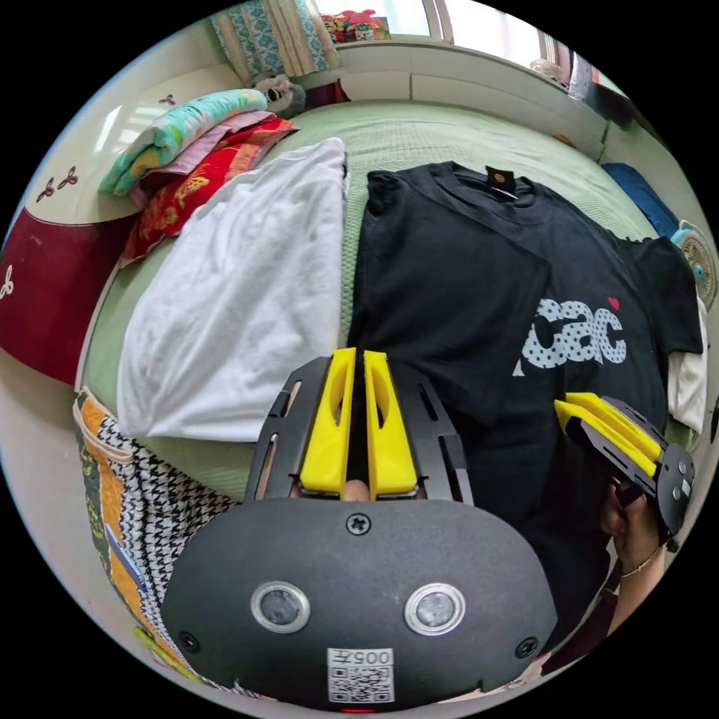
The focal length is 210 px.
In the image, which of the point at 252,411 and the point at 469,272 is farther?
the point at 469,272

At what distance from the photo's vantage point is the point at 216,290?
0.19m

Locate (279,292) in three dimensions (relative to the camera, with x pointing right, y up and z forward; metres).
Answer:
(-0.085, 0.072, 0.198)

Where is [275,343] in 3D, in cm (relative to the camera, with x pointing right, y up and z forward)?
(-8.4, 1.9, 19.1)

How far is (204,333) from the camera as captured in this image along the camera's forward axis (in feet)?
0.61

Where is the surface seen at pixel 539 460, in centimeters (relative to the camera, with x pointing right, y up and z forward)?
(19.0, -10.4, 16.4)

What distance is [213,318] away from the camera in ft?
0.62

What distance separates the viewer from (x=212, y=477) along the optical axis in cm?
22.9

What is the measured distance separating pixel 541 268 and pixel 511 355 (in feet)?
0.50

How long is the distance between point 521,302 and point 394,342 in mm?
169

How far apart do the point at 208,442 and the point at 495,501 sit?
0.35 meters

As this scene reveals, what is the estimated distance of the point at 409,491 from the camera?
0.206ft

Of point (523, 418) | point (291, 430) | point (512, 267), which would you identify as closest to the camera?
point (291, 430)

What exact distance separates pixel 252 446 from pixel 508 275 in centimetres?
37.2

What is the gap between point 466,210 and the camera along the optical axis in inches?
9.63

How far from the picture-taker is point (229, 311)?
19.2cm

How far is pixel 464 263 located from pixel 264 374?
25.9 centimetres

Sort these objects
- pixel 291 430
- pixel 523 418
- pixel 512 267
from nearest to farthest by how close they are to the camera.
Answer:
pixel 291 430 → pixel 523 418 → pixel 512 267

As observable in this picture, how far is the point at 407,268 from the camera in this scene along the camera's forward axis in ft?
0.75

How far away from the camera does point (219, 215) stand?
227 mm

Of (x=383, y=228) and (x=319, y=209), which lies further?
(x=383, y=228)

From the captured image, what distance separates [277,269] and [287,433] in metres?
0.19

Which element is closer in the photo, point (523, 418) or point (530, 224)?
point (523, 418)
